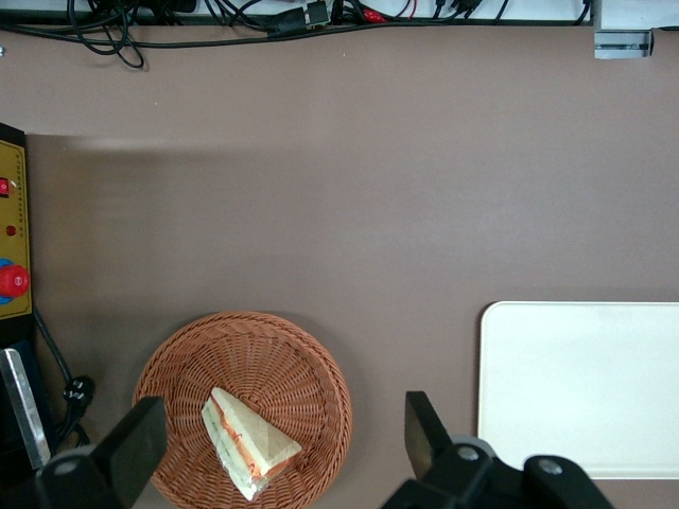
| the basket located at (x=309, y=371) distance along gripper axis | 40 centimeters. |
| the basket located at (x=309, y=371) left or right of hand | Left. |
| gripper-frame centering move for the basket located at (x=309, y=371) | Left: 3 centimeters, then down: 18 centimeters. |
